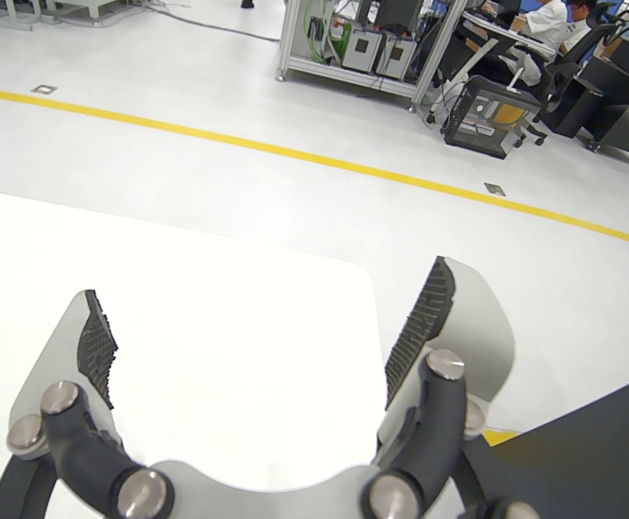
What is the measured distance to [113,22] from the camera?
3.004m

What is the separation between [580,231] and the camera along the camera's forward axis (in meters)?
2.146

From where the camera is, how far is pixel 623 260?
2059mm

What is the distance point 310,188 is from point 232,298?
57.60 inches

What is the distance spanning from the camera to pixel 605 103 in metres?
3.216

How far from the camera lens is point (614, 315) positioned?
5.472ft

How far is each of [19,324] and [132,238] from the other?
15.5 centimetres

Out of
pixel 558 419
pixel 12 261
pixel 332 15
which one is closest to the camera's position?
pixel 12 261

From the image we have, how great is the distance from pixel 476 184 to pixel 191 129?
1798 millimetres

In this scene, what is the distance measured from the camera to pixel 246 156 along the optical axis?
6.056 feet

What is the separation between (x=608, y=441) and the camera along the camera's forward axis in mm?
653

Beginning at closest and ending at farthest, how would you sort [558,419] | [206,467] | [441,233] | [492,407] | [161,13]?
[206,467] → [558,419] → [492,407] → [441,233] → [161,13]

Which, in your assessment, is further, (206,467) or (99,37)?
(99,37)

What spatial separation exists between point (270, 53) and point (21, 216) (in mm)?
3350

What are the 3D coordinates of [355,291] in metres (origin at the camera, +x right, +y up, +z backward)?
(0.046, -0.043, -0.430)

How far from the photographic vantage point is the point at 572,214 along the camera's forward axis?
2285mm

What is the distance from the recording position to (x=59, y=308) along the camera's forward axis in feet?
1.031

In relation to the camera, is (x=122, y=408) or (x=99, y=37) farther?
(x=99, y=37)

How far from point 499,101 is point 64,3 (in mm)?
3859

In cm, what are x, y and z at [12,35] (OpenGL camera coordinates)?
(-248.4, 186.5, -240.8)

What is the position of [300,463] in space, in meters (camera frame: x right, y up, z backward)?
(-0.013, -0.176, -0.276)

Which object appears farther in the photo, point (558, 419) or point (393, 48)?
point (393, 48)

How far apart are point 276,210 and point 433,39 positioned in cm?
213.4
